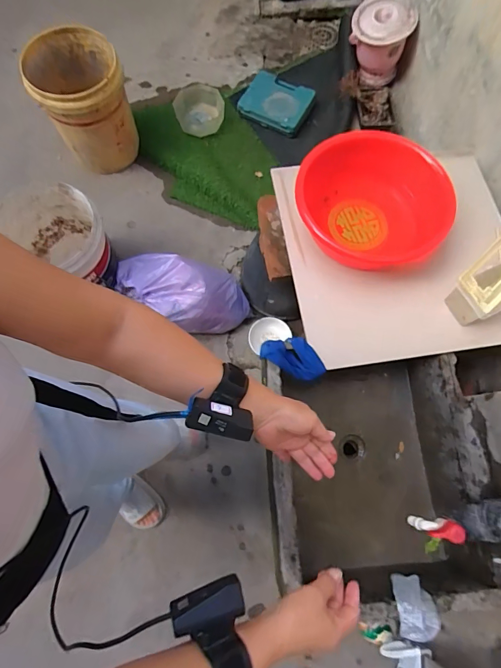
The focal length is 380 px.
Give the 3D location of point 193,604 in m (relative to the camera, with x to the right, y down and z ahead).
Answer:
(-0.055, 0.260, 0.366)

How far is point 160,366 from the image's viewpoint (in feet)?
1.358

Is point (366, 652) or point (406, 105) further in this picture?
point (406, 105)

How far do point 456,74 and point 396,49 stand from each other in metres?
0.243

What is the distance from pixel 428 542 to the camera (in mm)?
955

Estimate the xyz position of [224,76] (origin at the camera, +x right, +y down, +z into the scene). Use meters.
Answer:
(-0.107, -1.046, 1.549)

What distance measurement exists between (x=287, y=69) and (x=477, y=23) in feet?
2.132

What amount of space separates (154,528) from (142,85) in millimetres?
1620

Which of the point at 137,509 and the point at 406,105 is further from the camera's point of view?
the point at 406,105

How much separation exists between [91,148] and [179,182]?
0.312 metres

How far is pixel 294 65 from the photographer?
1516 mm

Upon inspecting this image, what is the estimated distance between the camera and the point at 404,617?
0.732m

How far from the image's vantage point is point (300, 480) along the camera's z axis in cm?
102.2

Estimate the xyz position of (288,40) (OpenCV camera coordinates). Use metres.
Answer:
(0.157, -1.211, 1.574)

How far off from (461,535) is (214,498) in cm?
75.2

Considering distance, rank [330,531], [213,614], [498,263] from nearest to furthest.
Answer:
[213,614], [498,263], [330,531]

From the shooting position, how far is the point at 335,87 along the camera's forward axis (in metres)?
1.404

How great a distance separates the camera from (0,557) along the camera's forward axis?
1.154 feet

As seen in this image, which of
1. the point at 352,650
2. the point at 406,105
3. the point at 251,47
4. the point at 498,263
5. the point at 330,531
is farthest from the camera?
the point at 251,47

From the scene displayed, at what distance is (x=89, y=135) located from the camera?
1.250 m

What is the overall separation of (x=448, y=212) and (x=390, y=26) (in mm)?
964

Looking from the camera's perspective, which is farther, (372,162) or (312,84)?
(312,84)

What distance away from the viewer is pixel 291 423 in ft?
1.552
